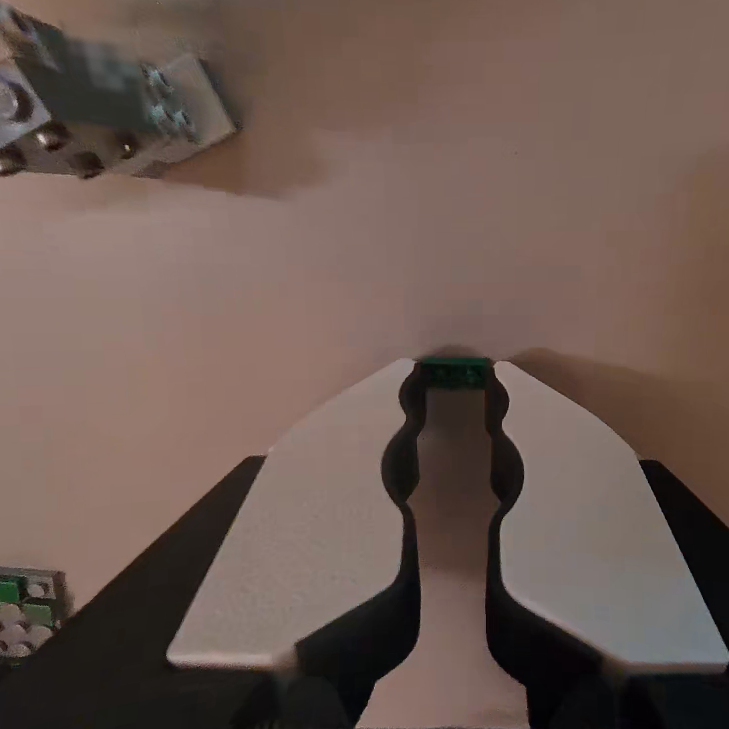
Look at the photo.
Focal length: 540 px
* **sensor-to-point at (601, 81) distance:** 5 inches
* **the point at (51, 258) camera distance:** 6 inches
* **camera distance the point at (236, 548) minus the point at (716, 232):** -2 inches
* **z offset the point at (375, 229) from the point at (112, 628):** 3 inches
